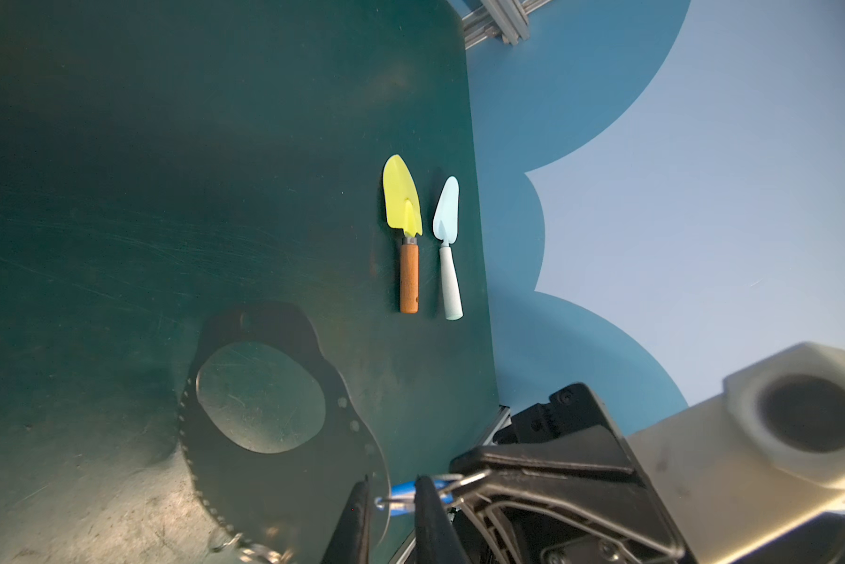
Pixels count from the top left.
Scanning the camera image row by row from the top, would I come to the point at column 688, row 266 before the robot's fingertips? Yes
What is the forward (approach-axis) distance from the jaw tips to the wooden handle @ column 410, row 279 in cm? About 29.8 cm
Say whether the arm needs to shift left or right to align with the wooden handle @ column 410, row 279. Right
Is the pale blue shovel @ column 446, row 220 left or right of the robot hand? Right
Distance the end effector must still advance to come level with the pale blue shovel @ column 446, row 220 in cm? About 42.0 cm
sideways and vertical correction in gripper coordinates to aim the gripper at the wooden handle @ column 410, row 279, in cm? Right 2.6 cm, down 5.2 cm
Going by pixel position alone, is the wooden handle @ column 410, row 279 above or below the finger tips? Above
